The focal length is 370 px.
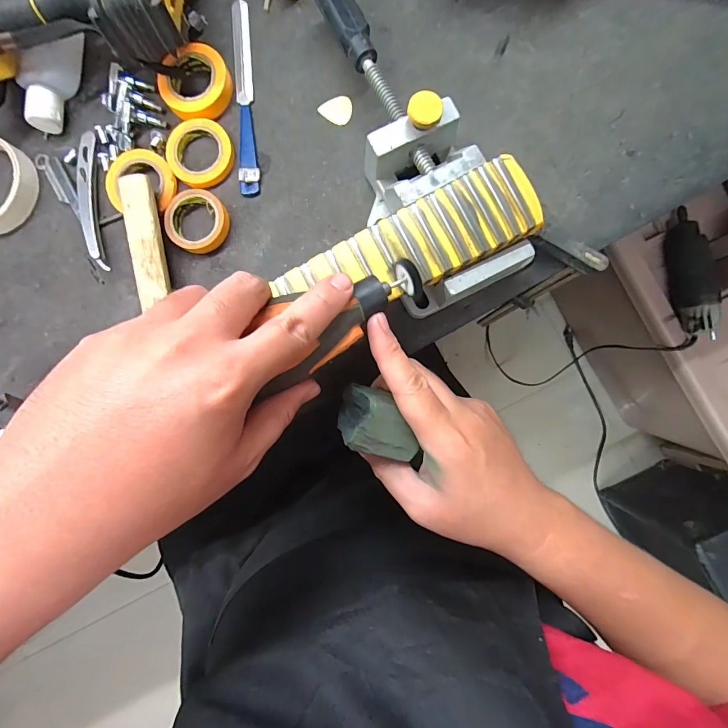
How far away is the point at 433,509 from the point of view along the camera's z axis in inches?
9.64

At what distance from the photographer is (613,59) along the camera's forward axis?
31.0 cm

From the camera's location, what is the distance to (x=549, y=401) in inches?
40.82

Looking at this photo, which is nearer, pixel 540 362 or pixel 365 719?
pixel 365 719

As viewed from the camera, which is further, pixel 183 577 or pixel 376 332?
pixel 183 577

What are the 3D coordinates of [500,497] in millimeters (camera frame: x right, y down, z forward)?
(89, 87, 241)

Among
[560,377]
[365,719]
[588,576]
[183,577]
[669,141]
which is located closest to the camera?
[365,719]

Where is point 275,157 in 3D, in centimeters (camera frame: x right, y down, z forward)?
(-7.7, -18.1, 32.4)

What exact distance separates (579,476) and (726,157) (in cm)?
89.1

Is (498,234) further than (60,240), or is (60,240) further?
(60,240)

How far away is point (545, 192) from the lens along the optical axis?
0.308 metres

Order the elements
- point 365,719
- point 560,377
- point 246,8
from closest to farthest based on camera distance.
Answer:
point 365,719 → point 246,8 → point 560,377

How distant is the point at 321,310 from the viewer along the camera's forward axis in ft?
0.658

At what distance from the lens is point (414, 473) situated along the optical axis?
0.848 ft

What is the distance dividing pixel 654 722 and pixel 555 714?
0.056 metres

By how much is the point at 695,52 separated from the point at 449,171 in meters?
0.241

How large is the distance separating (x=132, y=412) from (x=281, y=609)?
0.880ft

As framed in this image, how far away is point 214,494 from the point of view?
0.590 ft

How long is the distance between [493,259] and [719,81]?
25.0cm

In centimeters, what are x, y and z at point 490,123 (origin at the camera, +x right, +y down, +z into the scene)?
(10.6, -20.3, 31.3)

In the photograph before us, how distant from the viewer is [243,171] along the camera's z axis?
32.2 centimetres

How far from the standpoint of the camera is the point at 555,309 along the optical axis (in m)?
1.027

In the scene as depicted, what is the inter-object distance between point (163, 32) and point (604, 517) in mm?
1234
